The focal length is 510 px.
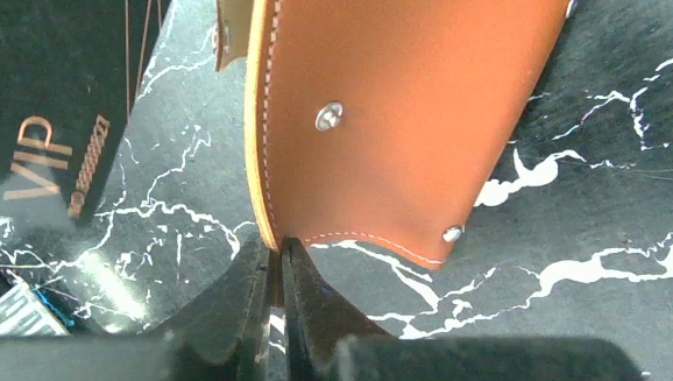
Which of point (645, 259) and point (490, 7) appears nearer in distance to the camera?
point (490, 7)

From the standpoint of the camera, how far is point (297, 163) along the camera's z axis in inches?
4.84

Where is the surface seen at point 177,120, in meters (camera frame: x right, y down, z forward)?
(-0.068, -0.030, 0.209)

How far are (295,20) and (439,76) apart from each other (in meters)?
0.04

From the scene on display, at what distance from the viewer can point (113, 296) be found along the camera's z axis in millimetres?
285

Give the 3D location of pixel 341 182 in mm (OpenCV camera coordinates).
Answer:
(1, -2, 136)

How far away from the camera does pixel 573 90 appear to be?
14.3 cm

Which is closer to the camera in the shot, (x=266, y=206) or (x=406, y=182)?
(x=266, y=206)

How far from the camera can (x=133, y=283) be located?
27.1 cm

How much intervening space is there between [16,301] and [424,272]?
268 mm

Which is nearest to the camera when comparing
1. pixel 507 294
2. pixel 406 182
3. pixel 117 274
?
pixel 406 182

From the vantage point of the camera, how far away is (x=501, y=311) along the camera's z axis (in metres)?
0.18

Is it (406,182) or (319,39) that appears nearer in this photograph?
(319,39)

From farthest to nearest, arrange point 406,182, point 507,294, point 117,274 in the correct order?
point 117,274, point 507,294, point 406,182

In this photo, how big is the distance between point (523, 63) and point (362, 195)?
54 mm

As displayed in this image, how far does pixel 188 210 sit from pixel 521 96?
0.15 meters

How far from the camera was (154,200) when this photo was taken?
236 millimetres

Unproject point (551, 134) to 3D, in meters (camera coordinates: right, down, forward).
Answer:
(0.061, -0.016, 0.150)

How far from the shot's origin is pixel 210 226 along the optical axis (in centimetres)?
22.5

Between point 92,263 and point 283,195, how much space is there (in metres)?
0.21

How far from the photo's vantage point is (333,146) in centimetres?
12.7

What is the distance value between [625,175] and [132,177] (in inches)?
7.91

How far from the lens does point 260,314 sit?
9.1 cm
